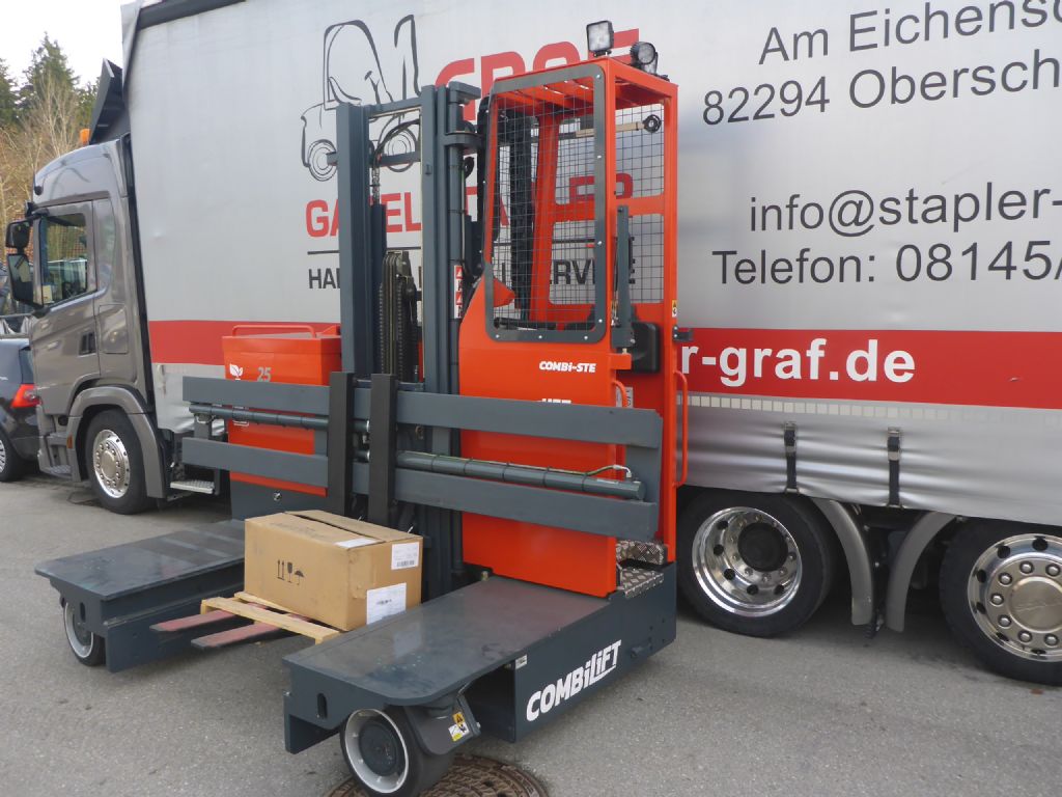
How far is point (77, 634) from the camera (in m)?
4.021
